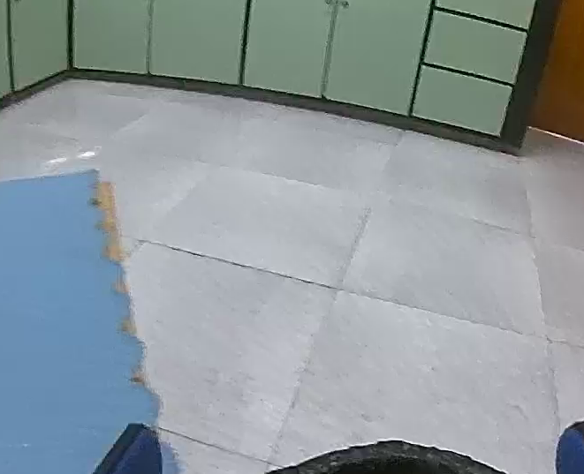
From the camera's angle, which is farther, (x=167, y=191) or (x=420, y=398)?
(x=167, y=191)

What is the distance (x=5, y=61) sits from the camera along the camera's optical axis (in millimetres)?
2032

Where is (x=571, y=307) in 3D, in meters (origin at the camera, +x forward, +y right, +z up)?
(1.216, 0.690, -0.167)

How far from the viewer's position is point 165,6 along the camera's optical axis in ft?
7.241

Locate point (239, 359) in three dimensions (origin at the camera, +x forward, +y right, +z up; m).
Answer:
(0.983, -0.098, -0.224)

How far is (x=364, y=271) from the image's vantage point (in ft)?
4.153

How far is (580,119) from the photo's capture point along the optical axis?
242.4 centimetres

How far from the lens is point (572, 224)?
5.296ft

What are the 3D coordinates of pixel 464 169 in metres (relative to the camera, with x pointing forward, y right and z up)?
(1.870, 0.609, 0.248)

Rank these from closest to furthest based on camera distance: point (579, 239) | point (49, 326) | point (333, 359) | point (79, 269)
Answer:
point (49, 326) < point (79, 269) < point (333, 359) < point (579, 239)

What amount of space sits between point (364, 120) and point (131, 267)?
1.309 meters

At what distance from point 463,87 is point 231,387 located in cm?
158.5

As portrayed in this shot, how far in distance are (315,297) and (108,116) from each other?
4.367 ft

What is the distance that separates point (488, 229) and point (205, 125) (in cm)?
109.2

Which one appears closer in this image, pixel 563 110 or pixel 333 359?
pixel 333 359

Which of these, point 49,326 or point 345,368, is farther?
point 345,368

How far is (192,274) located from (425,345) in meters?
0.529

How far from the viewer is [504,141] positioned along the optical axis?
2057 mm

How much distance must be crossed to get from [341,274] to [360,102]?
1.132m

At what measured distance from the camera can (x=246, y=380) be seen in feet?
3.072

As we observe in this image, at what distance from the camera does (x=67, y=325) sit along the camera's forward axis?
0.282 metres

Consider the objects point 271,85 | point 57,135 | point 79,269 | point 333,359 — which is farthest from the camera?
point 271,85

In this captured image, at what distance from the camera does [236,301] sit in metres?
1.132
